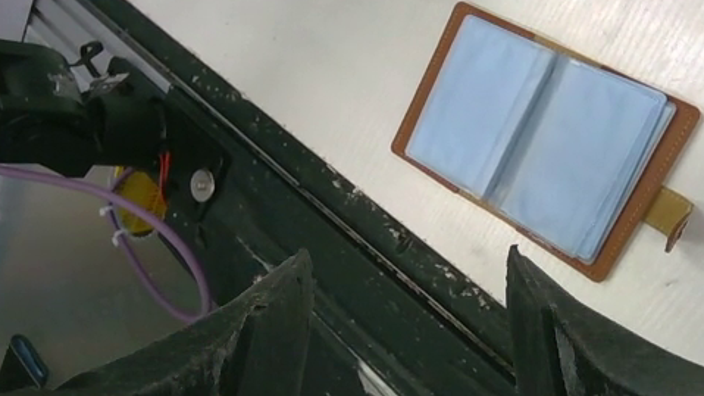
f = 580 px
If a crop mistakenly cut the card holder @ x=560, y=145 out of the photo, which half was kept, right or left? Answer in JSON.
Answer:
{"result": "left"}
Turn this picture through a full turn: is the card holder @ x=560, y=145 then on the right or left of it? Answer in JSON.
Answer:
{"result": "right"}
